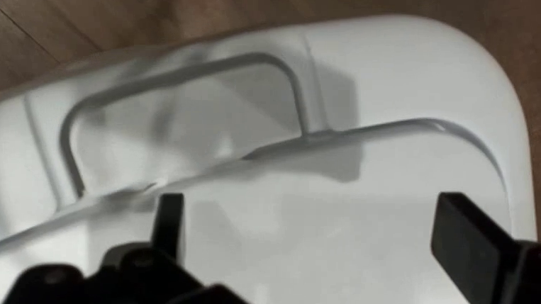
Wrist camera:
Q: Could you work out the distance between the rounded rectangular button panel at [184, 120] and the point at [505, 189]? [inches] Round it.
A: 6
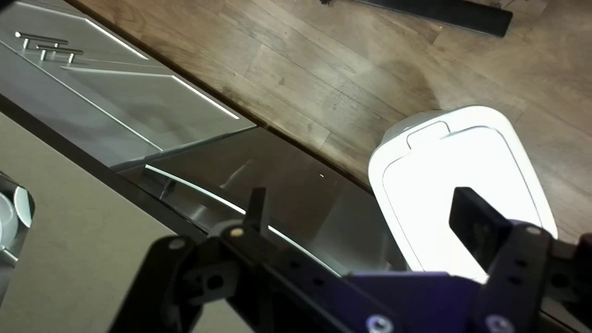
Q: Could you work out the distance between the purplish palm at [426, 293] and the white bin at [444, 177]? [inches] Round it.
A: 27
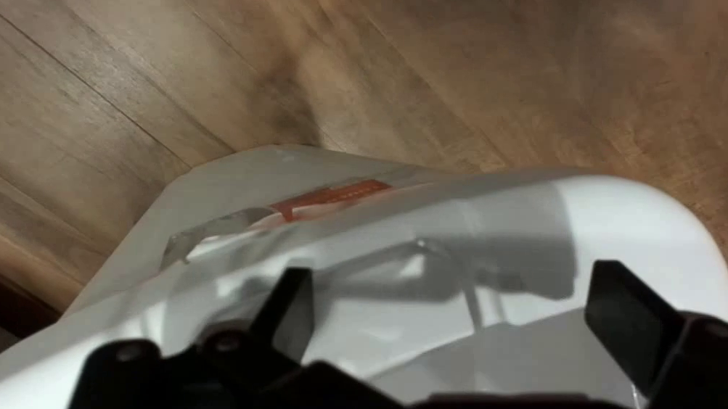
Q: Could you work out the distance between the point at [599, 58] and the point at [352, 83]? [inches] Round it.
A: 15
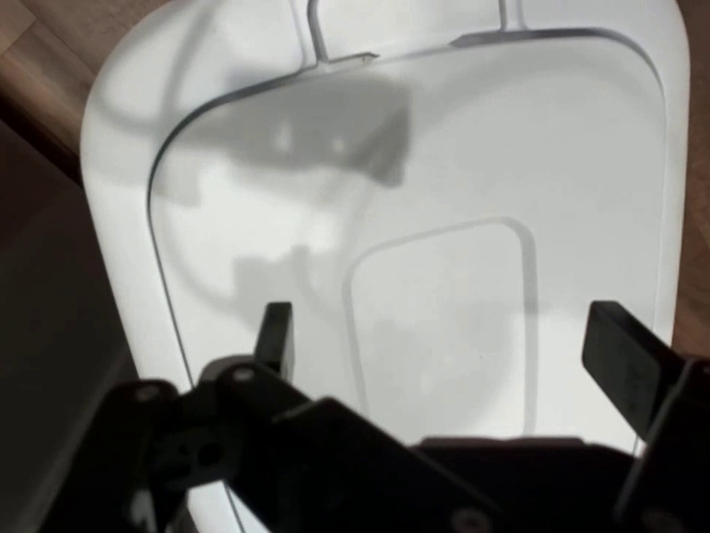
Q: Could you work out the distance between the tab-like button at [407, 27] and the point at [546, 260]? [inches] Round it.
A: 6
